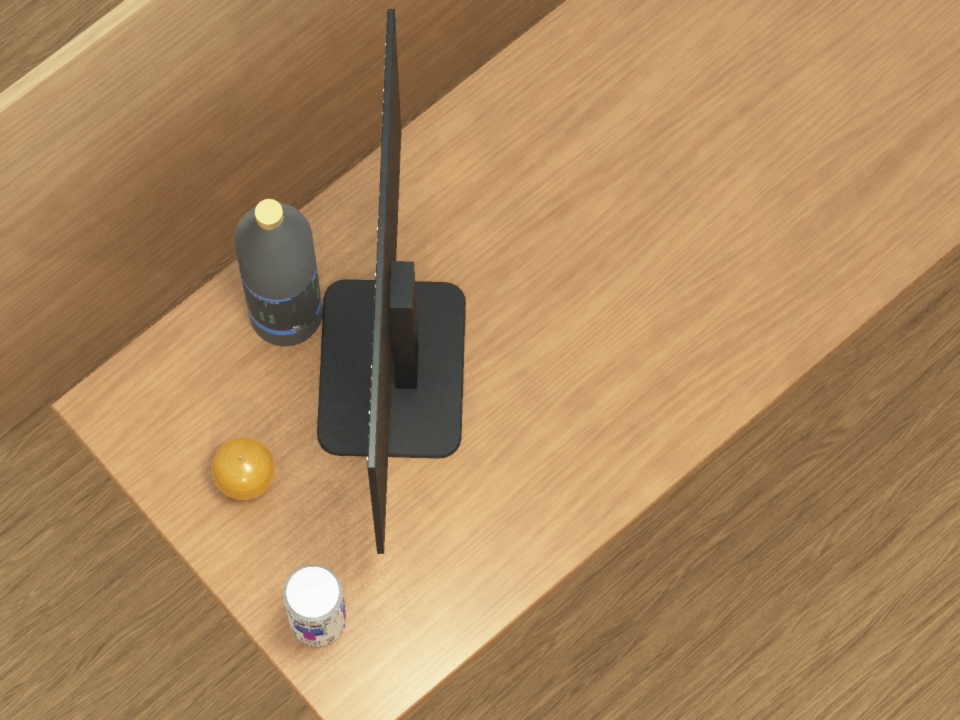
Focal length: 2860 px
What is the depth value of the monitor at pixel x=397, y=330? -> approximately 10.5 ft
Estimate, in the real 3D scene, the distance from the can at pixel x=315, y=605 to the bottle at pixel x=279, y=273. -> approximately 1.2 ft
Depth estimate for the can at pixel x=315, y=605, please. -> approximately 10.4 ft
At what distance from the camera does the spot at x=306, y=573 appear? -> approximately 10.5 ft
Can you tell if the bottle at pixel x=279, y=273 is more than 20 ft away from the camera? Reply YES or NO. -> NO
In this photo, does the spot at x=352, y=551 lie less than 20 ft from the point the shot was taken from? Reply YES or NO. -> YES
